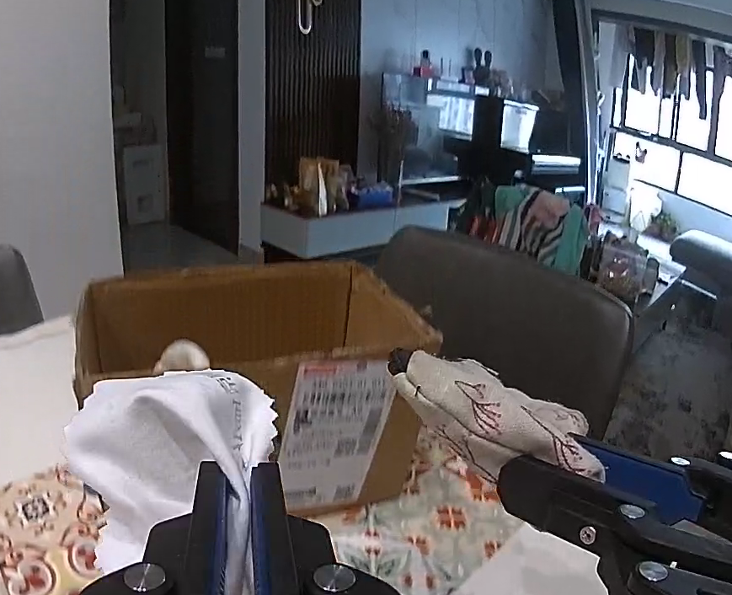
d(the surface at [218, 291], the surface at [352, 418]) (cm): 15.7
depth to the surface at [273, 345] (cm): 44.7
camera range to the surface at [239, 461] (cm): 12.2
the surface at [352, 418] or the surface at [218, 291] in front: surface at [352, 418]
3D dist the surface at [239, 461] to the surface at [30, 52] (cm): 140.9
